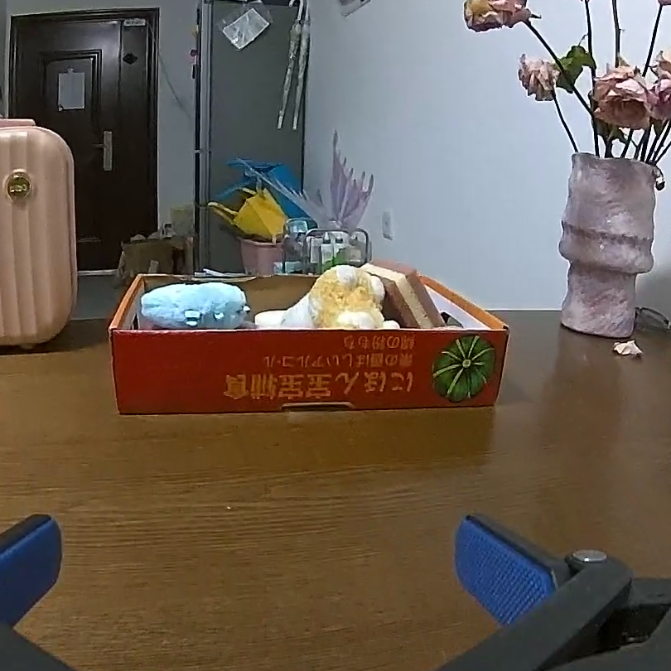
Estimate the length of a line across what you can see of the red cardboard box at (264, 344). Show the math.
Real size ~ 32.4 cm
Edge pixels: (111, 344), (506, 344)
Size in the image = 506 - 111 = 395 px
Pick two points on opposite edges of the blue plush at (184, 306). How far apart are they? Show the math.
Real size ~ 8.9 cm
Edge pixels: (140, 306), (247, 306)
Size in the image = 247 - 140 = 107 px
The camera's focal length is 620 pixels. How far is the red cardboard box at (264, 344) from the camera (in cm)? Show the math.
Distance from the camera = focal length * real size / size in the image = 620 * 32.4 / 395 = 50.9 cm
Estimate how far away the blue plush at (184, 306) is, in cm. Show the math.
Distance from the camera = focal length * real size / size in the image = 620 * 8.9 / 107 = 51.6 cm
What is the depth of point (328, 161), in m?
2.75
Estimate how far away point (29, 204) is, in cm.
58.0
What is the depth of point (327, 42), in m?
2.59
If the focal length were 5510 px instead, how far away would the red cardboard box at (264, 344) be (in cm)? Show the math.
Distance from the camera = focal length * real size / size in the image = 5510 * 32.4 / 395 = 452.0 cm
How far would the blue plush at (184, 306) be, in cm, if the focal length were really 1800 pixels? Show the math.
Distance from the camera = focal length * real size / size in the image = 1800 * 8.9 / 107 = 149.7 cm
